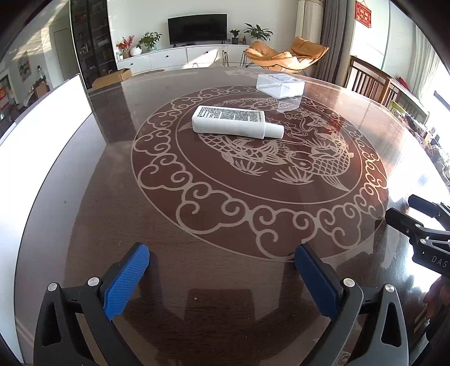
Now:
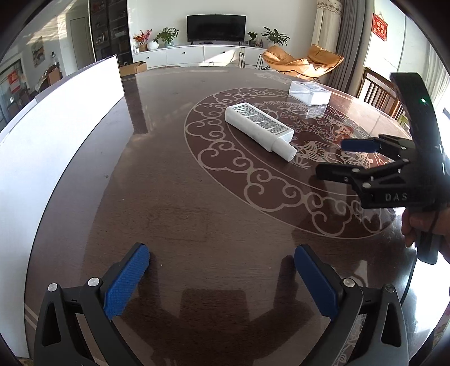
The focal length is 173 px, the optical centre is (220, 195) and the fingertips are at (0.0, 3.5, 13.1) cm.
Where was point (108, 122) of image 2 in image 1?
[75, 143]
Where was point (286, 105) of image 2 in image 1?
[249, 102]
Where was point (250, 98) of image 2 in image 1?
[210, 99]
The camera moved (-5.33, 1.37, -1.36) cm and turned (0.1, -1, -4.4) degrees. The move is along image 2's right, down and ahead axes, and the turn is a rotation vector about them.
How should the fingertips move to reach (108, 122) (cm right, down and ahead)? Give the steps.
Same point in image 1: (75, 143)
Lens distortion: too large to triangulate
Estimated depth ≈ 22.4 cm
Right of the camera ≈ -18.5 cm
Down from the camera ≈ -12.0 cm
Offset = (right, down, depth) - fingertips = (-18.5, -12.0, 22.4) - (0.0, 3.5, 13.1) = (-18.5, -15.5, 9.3) cm
Is that point where the fingertips would close? no
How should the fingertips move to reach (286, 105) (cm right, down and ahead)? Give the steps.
Same point in image 1: (249, 102)
Lens distortion: too large to triangulate
Estimated depth ≈ 26.4 cm
Right of the camera ≈ 11.7 cm
Down from the camera ≈ -16.0 cm
Offset = (right, down, depth) - fingertips = (11.7, -16.0, 26.4) - (0.0, 3.5, 13.1) = (11.7, -19.5, 13.3) cm
Is that point where the fingertips would close? no
